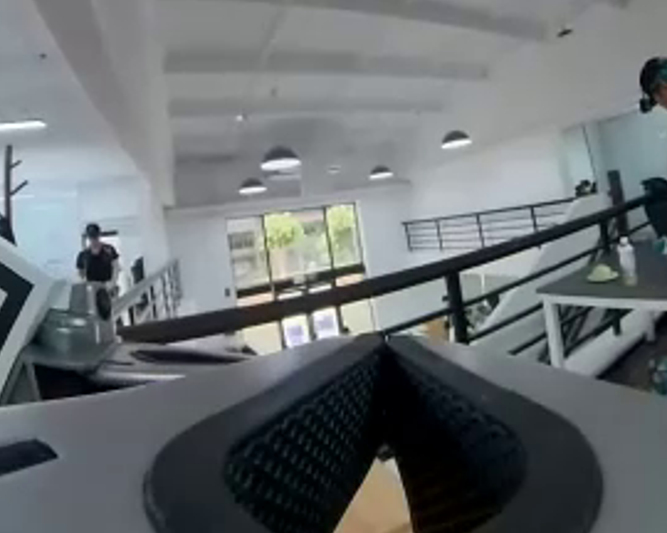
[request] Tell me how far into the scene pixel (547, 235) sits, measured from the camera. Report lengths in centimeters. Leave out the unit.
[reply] 190.1
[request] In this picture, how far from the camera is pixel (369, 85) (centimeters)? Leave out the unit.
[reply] 505.4
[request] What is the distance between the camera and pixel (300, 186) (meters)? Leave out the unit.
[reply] 5.945
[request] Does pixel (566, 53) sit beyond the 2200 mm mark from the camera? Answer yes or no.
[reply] Yes
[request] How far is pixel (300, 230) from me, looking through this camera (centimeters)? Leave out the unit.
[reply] 598.9
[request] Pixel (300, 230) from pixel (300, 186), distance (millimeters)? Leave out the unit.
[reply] 711
